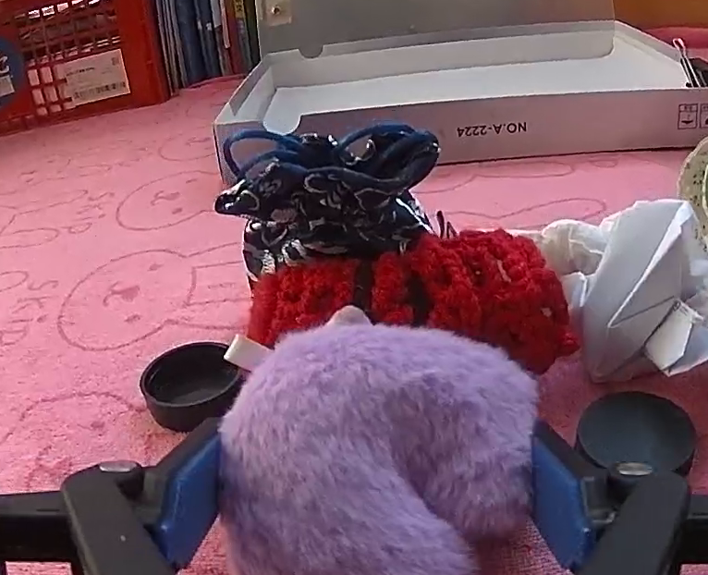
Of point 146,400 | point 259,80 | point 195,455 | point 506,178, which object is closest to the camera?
point 195,455

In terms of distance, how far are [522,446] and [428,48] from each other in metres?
0.463

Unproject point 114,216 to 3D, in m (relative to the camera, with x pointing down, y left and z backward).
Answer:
(-0.038, 0.130, -0.359)

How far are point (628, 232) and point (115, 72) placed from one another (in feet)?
1.712

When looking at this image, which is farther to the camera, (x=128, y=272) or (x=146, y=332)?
(x=128, y=272)

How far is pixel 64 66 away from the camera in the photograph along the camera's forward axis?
57.6cm

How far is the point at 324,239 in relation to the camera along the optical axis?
18.9 centimetres

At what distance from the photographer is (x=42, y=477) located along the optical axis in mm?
189

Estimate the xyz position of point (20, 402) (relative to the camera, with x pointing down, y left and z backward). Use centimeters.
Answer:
(4.1, 11.8, -22.3)

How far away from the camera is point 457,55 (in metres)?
0.537

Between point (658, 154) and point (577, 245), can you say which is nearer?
point (577, 245)

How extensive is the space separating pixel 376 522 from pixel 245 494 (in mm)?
26

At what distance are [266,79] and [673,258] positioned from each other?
0.404m

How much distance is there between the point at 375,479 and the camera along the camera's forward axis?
0.413 ft

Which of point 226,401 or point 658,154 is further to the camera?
point 658,154

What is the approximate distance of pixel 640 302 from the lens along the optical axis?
179mm

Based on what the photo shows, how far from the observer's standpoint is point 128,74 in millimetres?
581

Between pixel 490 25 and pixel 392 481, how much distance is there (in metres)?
0.524

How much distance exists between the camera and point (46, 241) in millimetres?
345

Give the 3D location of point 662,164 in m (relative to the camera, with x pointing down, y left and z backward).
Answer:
(-0.065, -0.162, -0.335)

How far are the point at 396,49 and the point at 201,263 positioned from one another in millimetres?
318

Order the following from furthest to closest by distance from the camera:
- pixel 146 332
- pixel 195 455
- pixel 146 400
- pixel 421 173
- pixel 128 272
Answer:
pixel 128 272 > pixel 146 332 > pixel 146 400 > pixel 421 173 > pixel 195 455

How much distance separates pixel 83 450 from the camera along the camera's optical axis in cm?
19.8
